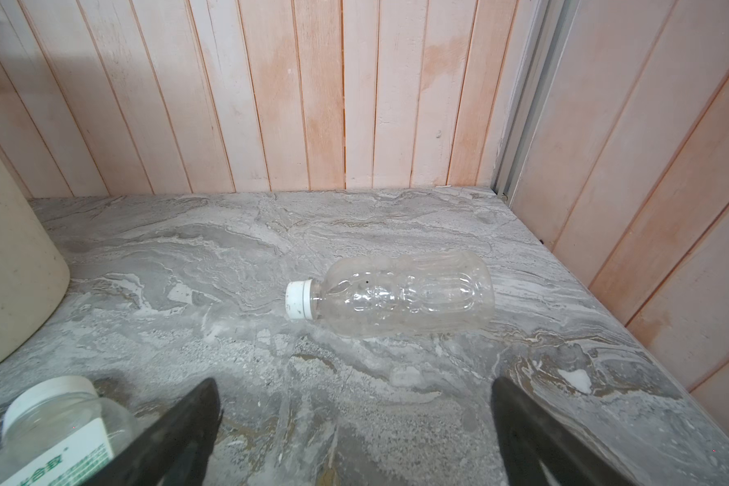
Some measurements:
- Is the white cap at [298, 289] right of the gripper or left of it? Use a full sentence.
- To grasp the white cap at [298, 289], the jaws have to slide left.
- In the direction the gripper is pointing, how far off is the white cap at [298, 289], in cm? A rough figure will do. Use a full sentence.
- The fingertips would come level with the white cap at [298, 289] after a forward move of 12 cm.
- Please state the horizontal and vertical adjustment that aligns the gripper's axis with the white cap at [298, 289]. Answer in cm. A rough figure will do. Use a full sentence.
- Move the gripper 4 cm to the left and 5 cm down.
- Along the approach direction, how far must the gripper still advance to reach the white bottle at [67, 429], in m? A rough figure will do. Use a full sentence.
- The forward offset of the white bottle at [67, 429] from the gripper's fingertips along the gripper's axis is 0.03 m.
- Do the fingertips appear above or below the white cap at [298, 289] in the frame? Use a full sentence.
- In the frame, the fingertips are below the white cap at [298, 289].
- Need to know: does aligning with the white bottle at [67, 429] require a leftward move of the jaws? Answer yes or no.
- Yes
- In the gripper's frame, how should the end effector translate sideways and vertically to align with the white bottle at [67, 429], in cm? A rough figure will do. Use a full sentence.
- It's 15 cm to the left and 7 cm down in the gripper's frame.
